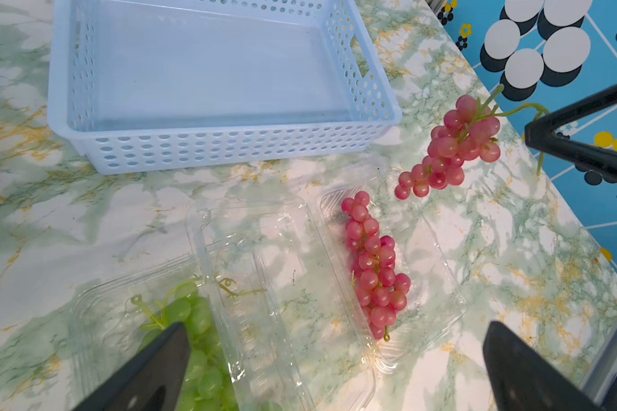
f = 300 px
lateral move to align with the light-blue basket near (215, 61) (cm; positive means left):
15.5
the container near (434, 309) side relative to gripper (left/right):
right
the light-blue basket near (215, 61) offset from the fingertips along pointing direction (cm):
36.5
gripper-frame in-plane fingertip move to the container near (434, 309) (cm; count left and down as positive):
[-12.8, 22.7]
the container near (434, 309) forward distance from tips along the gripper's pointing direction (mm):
196
